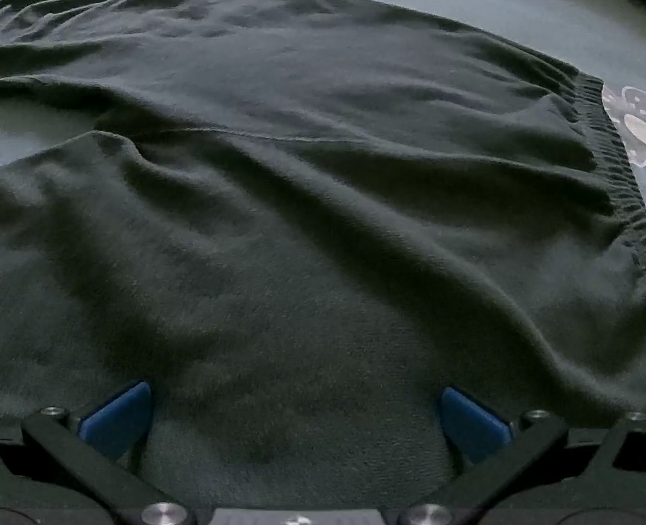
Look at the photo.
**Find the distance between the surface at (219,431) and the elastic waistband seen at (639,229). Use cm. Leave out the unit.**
21.0

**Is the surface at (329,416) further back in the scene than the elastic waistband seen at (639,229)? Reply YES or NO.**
NO

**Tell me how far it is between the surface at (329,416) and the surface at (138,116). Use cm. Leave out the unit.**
16.1

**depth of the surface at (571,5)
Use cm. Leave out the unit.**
39.6

